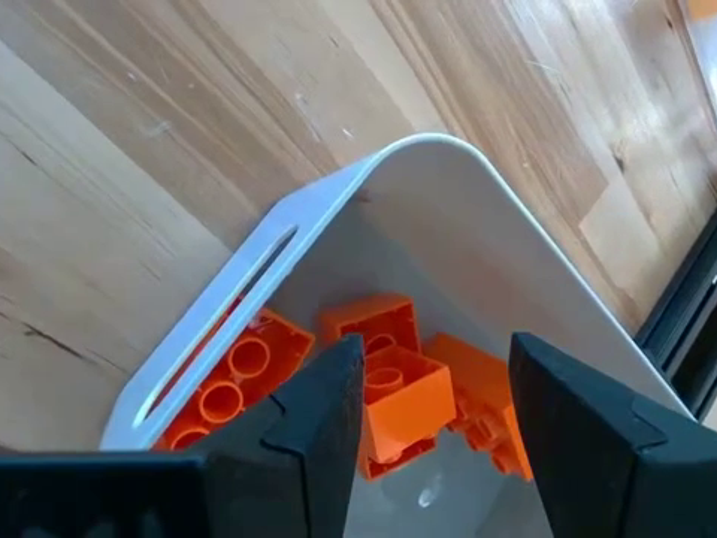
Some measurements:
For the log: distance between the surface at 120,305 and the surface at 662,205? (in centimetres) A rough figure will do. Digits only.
29

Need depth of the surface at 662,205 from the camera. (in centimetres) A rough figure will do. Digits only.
28

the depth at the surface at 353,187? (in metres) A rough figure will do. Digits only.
0.11

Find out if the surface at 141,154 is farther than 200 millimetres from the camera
No

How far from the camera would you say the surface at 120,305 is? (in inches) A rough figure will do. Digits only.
6

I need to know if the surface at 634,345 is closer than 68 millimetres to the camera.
No

